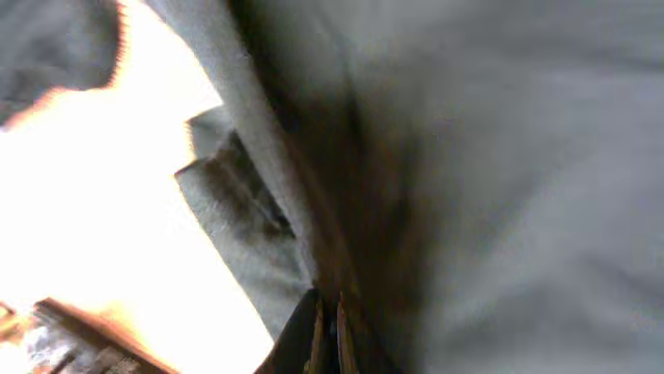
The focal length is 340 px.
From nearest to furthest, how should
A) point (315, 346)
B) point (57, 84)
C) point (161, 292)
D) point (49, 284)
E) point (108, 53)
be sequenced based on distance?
point (315, 346) < point (108, 53) < point (57, 84) < point (161, 292) < point (49, 284)

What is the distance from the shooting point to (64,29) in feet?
0.827

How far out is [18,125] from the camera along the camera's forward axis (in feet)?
1.086

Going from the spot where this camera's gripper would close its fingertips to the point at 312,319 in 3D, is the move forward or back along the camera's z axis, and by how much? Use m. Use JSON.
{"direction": "back", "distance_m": 0.021}

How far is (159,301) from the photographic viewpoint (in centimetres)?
33.6

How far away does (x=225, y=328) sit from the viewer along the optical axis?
31.3 cm

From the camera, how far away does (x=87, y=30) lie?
252 millimetres

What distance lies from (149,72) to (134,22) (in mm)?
36

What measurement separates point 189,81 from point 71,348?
0.320 m

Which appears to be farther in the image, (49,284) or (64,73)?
(49,284)

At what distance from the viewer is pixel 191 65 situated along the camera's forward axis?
240 mm

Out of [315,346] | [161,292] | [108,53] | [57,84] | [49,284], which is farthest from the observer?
[49,284]

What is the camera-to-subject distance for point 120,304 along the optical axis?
0.361 m

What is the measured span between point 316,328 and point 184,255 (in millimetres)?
267

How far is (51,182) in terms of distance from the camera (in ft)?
1.120

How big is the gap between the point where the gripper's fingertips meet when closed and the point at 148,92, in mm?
242

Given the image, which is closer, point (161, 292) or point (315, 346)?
point (315, 346)

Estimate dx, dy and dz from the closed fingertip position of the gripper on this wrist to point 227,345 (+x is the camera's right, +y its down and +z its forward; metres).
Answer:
(-0.096, 0.117, 0.224)

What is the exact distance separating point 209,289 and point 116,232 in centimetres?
11.2

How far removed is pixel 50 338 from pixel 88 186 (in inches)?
7.17

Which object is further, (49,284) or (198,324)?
(49,284)

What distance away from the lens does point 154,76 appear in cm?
25.4

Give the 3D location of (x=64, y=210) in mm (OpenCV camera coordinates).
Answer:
(-275, 26, 347)

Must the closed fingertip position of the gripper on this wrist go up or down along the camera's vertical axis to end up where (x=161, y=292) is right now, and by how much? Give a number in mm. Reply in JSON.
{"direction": "down", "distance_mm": 71}

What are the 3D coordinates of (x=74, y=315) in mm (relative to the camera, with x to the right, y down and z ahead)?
(-290, 148, 379)

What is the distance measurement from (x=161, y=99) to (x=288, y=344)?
0.250 m

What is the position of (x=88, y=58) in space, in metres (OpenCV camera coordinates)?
(-0.190, -0.100, 0.264)
